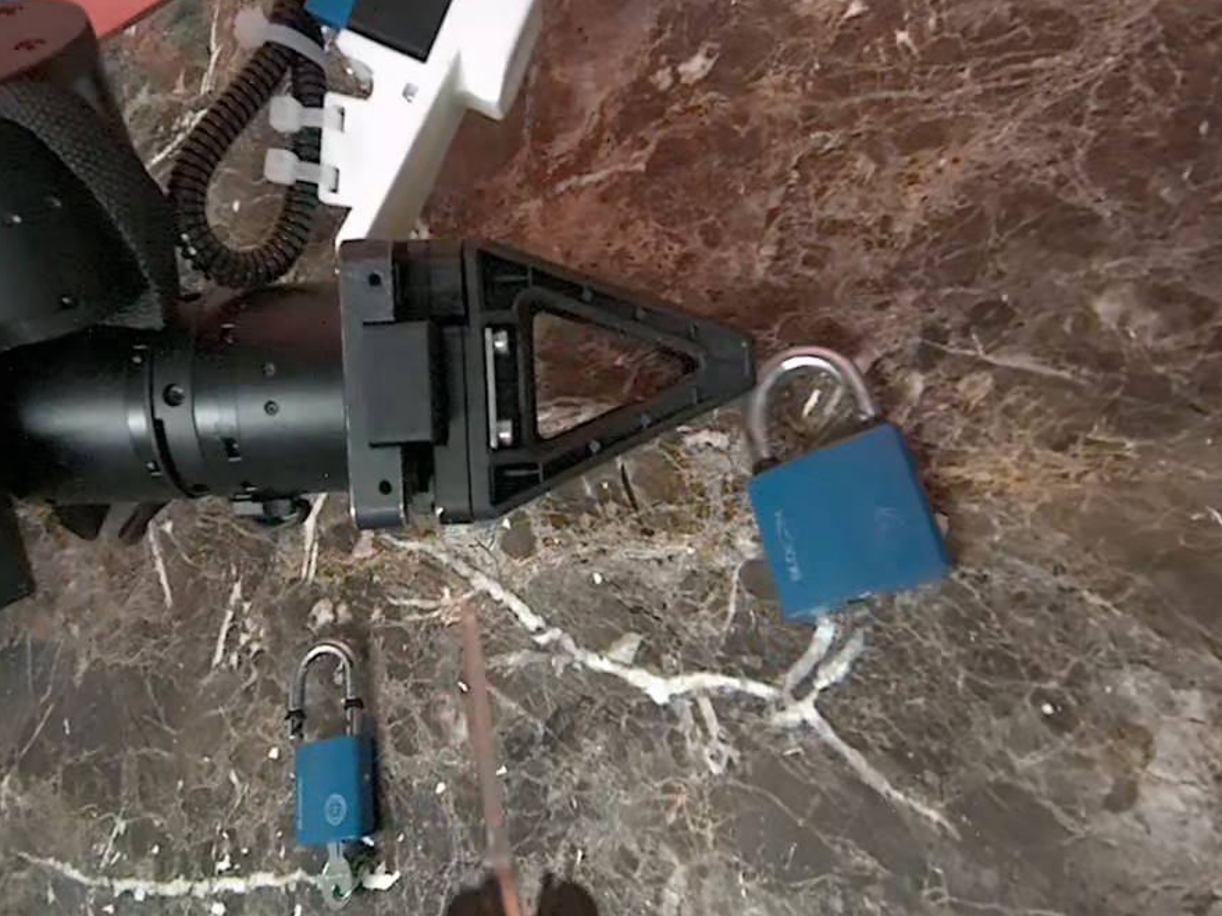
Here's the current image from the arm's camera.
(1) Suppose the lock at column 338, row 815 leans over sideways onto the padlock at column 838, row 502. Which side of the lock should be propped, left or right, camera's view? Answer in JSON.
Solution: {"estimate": "right"}
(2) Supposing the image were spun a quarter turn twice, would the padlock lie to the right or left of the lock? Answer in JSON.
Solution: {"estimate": "left"}
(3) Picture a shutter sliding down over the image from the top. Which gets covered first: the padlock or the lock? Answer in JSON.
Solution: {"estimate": "the padlock"}
